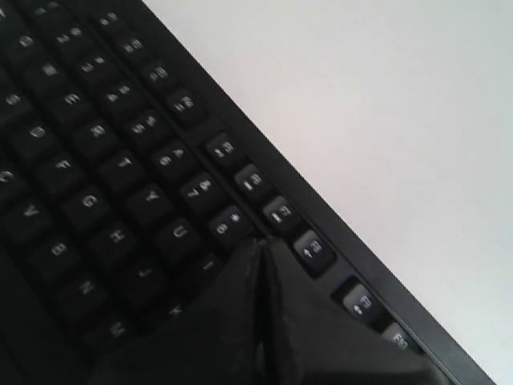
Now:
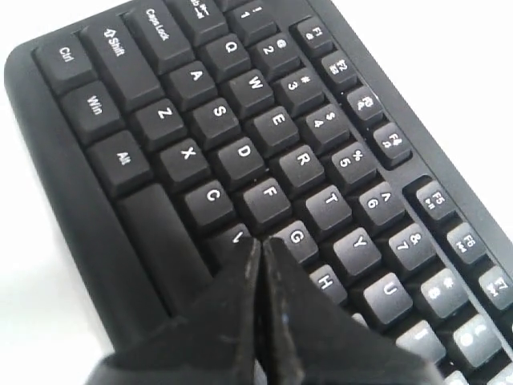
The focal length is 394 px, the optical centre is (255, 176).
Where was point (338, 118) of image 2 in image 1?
[129, 88]
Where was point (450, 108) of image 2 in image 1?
[261, 68]
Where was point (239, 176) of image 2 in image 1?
[30, 155]
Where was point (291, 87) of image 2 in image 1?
[82, 66]
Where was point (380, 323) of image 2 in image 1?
[171, 264]
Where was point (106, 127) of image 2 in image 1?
out of view
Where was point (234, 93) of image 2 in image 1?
[24, 80]
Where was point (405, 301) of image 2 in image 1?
[196, 241]
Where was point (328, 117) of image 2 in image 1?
[119, 89]
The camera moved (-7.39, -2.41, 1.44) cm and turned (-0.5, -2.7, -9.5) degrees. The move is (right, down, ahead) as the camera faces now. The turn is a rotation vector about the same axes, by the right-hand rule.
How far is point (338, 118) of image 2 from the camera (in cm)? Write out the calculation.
In image 1: (129, 88)
Lens distortion: small
Corrected for the turn = (129, 88) rotated by (0.5, 2.7, 9.5) degrees = (165, 68)
Parallax in x = 165 − 338 = -173 px
Pixels from centre = 165 − 255 = -90 px
Depth = (focal length × move right − pixels from centre × move ahead) ÷ parallax = (394 × (-7.39) − (-90) × 1.44) ÷ (-173) = (-2911.66 − (-129.6)) ÷ (-173) = -2782.06 ÷ (-173) = 16.1 cm
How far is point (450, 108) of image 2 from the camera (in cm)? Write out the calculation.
In image 1: (261, 68)
Lens distortion: small
Corrected for the turn = (261, 68) rotated by (0.5, 2.7, 9.5) degrees = (298, 68)
Parallax in x = 298 − 450 = -152 px
Pixels from centre = 298 − 255 = 43 px
Depth = (focal length × move right − pixels from centre × move ahead) ÷ parallax = (394 × (-7.39) − 43 × 1.44) ÷ (-152) = (-2911.66 − 61.92) ÷ (-152) = -2973.58 ÷ (-152) = 19.6 cm
